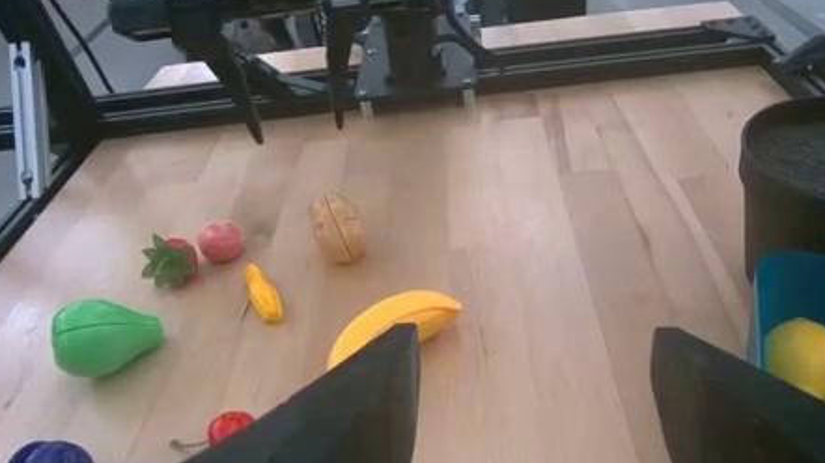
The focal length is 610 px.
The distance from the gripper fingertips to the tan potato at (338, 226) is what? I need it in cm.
roughly 34.9cm
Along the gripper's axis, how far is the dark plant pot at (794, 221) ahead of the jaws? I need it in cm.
roughly 21.6cm
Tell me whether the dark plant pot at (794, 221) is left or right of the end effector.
right
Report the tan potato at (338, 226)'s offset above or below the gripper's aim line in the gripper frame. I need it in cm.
down by 7.3cm
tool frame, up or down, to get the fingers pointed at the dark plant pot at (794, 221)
down
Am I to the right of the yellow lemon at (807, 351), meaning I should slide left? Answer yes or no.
no
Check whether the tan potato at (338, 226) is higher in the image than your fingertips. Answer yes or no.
yes
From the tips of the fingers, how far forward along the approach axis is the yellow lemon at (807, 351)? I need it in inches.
roughly 6.9in
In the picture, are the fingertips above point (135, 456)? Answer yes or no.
yes
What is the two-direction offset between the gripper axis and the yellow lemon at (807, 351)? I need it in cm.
right by 15.3cm / down by 9.4cm
